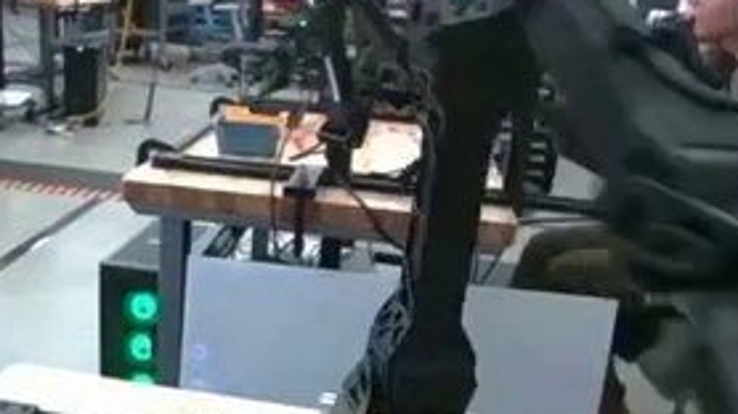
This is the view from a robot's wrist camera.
Give me the depth of pixel (x=349, y=264). Use m. Reply in plain English.
Seen from the camera, pixel (x=349, y=264) lies at a depth of 1.71 m.
distance from camera to pixel (x=248, y=163)? Use m. Reply in plain English.
Judging by eye, pixel (x=248, y=163) is 1.85 m from the camera.
If you measured from the camera, would pixel (x=43, y=173) or pixel (x=165, y=354) be closer? Reply in plain English.
Between pixel (x=43, y=173) and pixel (x=165, y=354), the one closer to the camera is pixel (x=165, y=354).
I'd like the distance from the camera to pixel (x=256, y=272). Use m. Reply in plain English.
In camera coordinates, pixel (x=256, y=272) has a depth of 1.63 m.
Which sits in front relative to the camera, pixel (x=394, y=139) or pixel (x=540, y=309)? Reply in plain English.
Comparing pixel (x=394, y=139) with pixel (x=540, y=309), the nearer to the camera is pixel (x=540, y=309).
